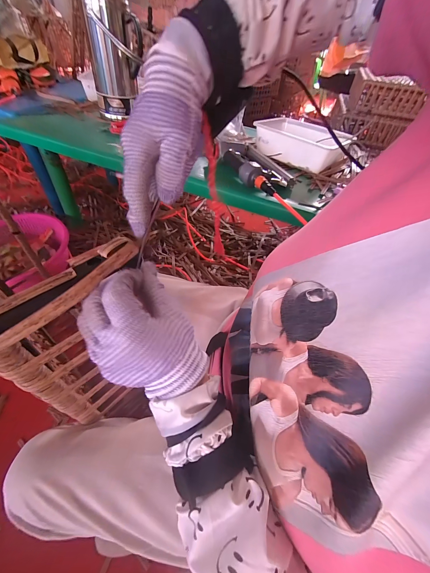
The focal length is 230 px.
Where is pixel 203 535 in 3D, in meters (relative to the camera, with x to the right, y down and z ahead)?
(-0.007, 0.157, 0.143)

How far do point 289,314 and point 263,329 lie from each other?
28 mm

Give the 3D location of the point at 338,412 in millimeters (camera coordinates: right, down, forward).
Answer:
(68, 70, 129)

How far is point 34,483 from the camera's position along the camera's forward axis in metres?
0.253

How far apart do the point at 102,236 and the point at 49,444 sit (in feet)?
3.336

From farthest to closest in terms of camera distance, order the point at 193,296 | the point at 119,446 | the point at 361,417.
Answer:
the point at 193,296
the point at 119,446
the point at 361,417

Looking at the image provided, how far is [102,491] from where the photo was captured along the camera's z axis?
0.254 meters

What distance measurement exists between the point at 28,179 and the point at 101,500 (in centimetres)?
192.2

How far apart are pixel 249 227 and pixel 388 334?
4.269ft

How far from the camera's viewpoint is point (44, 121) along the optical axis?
0.829 metres

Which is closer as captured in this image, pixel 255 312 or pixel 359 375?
pixel 359 375

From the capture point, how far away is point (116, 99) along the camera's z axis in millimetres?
852

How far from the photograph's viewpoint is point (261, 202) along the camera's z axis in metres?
0.597

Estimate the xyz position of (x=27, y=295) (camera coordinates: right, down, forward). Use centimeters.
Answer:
(-12.9, 0.7, 15.8)

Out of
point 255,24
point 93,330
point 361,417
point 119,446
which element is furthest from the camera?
point 119,446

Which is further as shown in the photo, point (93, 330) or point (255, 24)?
point (255, 24)

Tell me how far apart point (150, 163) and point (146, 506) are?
355 mm

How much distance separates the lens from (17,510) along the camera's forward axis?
256 mm

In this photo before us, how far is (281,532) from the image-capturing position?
0.148m

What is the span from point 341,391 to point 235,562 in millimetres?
114

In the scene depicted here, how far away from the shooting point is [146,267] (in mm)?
200

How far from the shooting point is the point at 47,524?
0.256 m

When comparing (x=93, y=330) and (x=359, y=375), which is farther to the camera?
(x=93, y=330)
